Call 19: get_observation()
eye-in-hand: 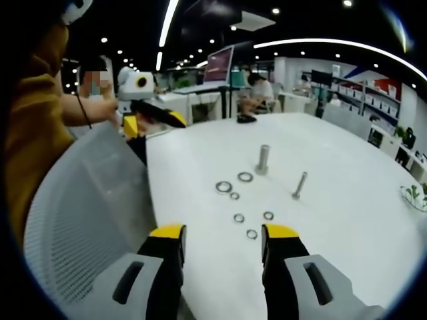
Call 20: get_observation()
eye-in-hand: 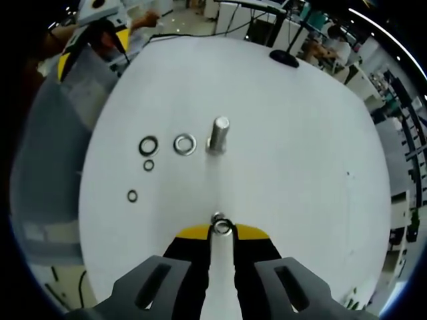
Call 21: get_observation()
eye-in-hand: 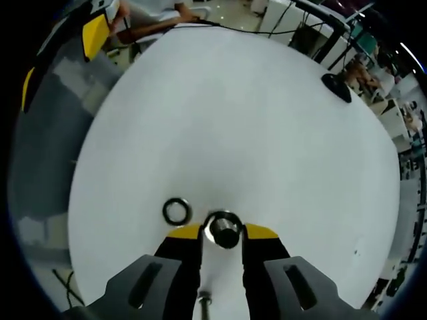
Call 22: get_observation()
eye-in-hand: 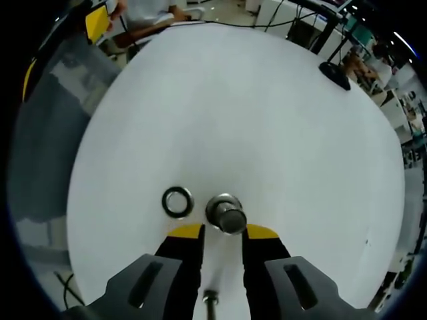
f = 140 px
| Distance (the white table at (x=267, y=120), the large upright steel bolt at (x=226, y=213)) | 13.5 cm |
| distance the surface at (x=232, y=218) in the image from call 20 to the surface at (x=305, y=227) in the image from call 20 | 13.4 cm |
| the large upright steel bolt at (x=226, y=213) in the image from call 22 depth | 8.0 cm |
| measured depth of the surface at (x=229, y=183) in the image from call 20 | 19.9 cm |
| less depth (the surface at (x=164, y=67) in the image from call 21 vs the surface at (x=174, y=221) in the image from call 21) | the surface at (x=174, y=221) in the image from call 21 |
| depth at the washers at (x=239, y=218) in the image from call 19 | 21.7 cm |
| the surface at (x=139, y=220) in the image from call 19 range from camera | 21.0 cm |
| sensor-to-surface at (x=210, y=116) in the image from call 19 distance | 217.2 cm |
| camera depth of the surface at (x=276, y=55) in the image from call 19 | 360.4 cm |
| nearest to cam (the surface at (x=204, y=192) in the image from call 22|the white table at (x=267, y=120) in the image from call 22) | the surface at (x=204, y=192) in the image from call 22 |
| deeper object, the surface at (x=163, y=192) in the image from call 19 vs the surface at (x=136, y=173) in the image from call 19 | the surface at (x=136, y=173) in the image from call 19 |
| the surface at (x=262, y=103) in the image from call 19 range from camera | 205.2 cm |
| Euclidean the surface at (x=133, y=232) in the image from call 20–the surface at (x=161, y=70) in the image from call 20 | 33.1 cm |
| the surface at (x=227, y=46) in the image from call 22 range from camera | 20.7 cm |
